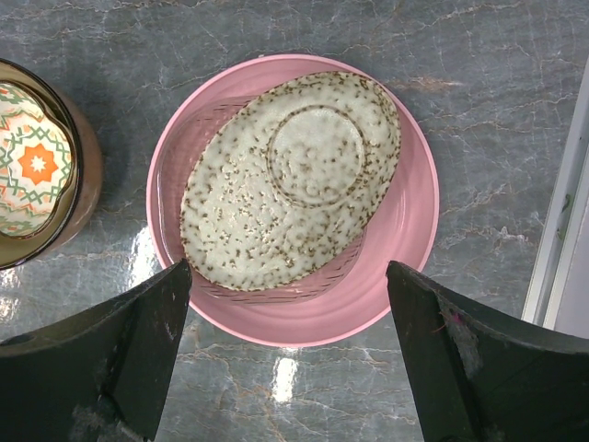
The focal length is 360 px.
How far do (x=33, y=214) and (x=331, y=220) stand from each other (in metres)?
0.21

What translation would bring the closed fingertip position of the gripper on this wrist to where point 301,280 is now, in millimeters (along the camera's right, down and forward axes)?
(8, 21, 106)

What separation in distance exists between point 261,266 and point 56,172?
0.16 metres

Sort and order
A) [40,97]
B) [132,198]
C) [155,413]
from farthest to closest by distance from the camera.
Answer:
[132,198]
[40,97]
[155,413]

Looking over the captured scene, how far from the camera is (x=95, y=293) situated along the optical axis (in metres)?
0.28

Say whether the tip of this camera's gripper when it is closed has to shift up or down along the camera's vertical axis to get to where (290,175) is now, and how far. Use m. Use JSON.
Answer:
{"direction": "up", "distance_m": 0.052}

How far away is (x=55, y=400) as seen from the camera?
6.5cm

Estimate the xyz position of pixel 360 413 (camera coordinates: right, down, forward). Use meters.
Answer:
(0.053, 0.150, 0.280)

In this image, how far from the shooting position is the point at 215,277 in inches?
10.22

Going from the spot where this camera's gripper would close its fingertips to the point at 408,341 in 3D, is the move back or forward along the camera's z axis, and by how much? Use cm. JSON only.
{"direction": "back", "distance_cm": 2.6}

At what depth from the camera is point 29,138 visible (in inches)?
10.11

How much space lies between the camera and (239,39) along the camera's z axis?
0.874 feet

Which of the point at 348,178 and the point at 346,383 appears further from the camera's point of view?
the point at 346,383

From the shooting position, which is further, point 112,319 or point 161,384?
point 161,384

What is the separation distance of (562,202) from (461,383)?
0.25 metres

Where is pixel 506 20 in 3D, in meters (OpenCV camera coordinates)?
(0.155, -0.146, 0.258)

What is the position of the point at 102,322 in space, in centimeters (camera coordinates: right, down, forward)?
(-4.6, 2.4, 8.6)

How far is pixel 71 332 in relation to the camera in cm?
8.0

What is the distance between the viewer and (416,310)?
11.5cm

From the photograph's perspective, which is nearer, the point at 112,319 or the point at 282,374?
the point at 112,319

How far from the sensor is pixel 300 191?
245 mm

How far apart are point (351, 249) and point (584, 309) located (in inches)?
7.36

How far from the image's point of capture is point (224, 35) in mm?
267

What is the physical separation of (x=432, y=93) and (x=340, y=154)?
0.296ft

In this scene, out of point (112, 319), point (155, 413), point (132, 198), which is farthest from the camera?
point (132, 198)

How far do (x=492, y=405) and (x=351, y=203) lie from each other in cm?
17.4

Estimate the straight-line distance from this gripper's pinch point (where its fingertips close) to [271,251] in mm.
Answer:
105
